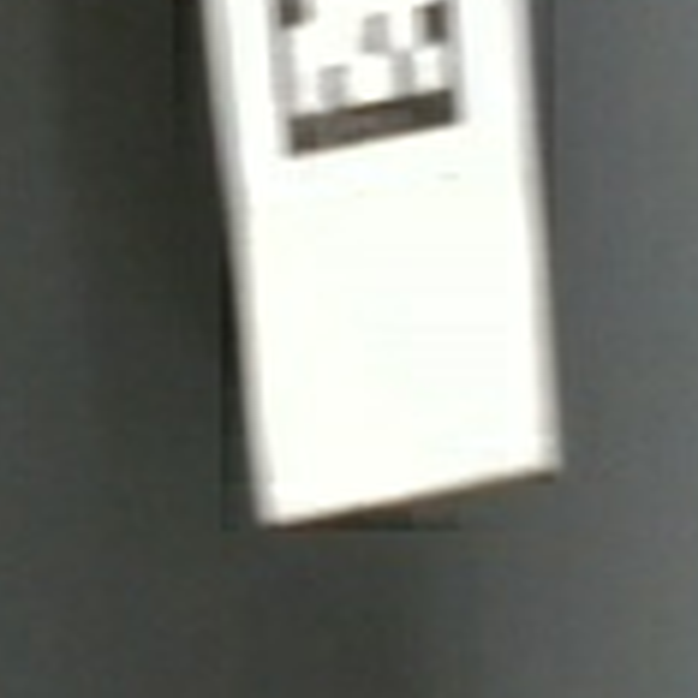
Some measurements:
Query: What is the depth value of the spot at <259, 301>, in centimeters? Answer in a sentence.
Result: The camera sees the spot at <259, 301> at a depth of 9.7 centimeters.
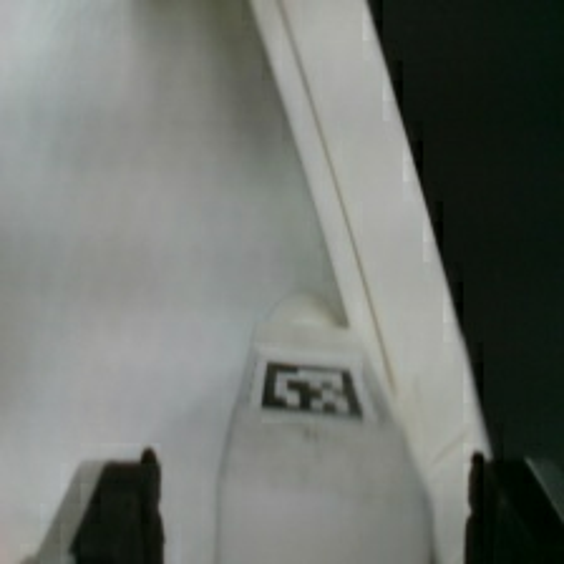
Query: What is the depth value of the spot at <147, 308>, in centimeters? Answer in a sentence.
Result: The camera sees the spot at <147, 308> at a depth of 14.4 centimeters.
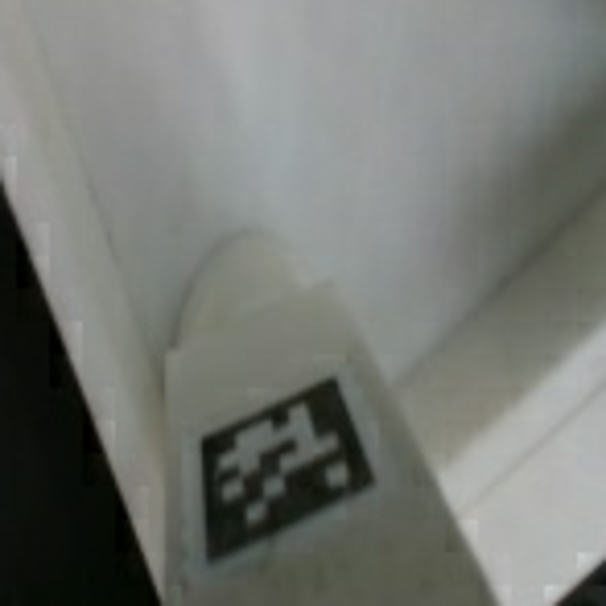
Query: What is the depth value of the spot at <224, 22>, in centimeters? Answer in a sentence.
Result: The camera sees the spot at <224, 22> at a depth of 12.9 centimeters.
